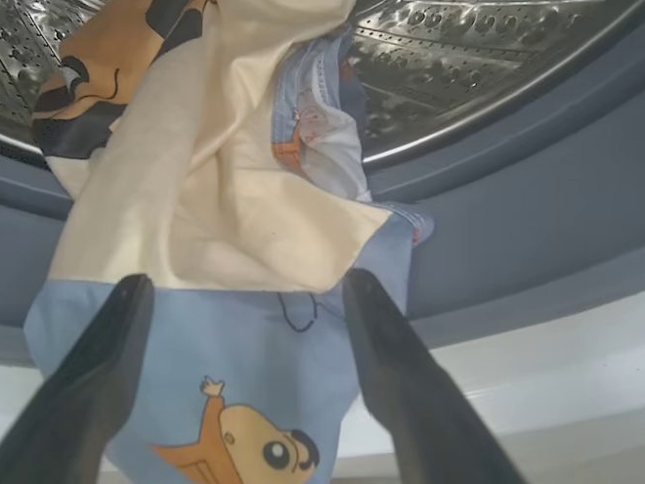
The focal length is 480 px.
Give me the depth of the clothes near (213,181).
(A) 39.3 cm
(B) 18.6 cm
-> (B) 18.6 cm
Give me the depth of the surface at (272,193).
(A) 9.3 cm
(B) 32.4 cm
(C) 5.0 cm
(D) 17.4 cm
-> (D) 17.4 cm
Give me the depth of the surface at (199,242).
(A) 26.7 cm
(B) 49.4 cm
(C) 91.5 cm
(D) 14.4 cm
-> (D) 14.4 cm
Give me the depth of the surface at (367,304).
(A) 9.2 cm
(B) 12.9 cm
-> (A) 9.2 cm
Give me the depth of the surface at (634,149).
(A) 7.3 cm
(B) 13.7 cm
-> (B) 13.7 cm
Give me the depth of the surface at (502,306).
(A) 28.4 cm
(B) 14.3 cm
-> (B) 14.3 cm
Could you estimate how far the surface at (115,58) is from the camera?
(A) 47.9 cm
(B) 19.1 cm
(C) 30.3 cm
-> (B) 19.1 cm
